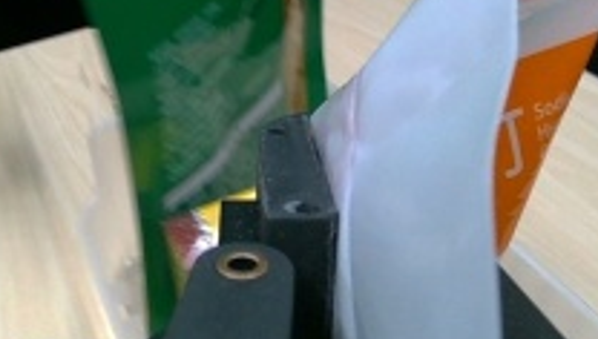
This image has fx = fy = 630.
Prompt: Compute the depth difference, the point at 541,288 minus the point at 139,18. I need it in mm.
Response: 176

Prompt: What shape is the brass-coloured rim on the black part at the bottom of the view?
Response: The brass-coloured rim is a round ring, which looks oval from this angle.

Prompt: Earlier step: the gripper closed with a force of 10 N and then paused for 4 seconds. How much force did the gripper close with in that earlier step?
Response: The gripper closed with a force of 10 N.

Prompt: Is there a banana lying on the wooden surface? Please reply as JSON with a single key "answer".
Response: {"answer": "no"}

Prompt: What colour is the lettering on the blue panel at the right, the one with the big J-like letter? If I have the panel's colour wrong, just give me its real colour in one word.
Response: Orange

